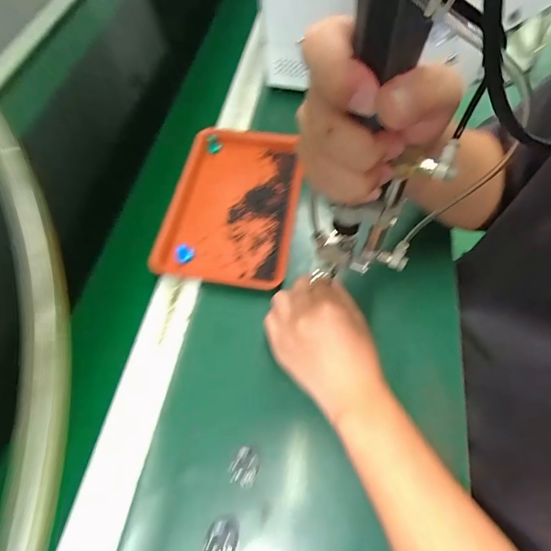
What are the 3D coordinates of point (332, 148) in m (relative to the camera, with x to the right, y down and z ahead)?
(0.030, -0.068, 0.169)

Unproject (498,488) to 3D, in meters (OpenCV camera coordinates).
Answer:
(0.184, 0.175, 0.261)

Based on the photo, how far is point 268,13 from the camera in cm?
44.3

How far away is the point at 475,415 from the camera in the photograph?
0.301m

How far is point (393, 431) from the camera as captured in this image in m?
0.252

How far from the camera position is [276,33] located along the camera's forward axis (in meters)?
0.474

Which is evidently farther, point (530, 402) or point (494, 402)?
point (494, 402)

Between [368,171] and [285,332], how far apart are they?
0.166 meters

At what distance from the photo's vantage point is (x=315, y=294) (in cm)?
29.7

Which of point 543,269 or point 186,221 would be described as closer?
point 543,269

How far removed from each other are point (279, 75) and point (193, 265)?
1.120ft

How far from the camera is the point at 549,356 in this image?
238 mm

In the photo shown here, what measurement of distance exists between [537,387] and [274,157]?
1.282 ft

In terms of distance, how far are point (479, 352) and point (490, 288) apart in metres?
0.065

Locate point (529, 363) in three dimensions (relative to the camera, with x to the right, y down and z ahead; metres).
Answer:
(0.204, 0.071, 0.256)

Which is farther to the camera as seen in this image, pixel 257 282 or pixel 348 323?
pixel 257 282

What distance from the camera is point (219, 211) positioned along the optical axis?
419 mm

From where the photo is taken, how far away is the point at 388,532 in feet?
0.789

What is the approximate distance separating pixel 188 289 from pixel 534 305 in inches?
13.24

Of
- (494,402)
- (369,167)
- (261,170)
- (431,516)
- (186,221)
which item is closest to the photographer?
(369,167)

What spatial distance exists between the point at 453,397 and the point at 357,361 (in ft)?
0.466

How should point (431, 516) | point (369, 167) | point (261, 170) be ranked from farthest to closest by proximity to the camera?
point (261, 170), point (431, 516), point (369, 167)

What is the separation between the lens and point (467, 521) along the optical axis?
227 millimetres
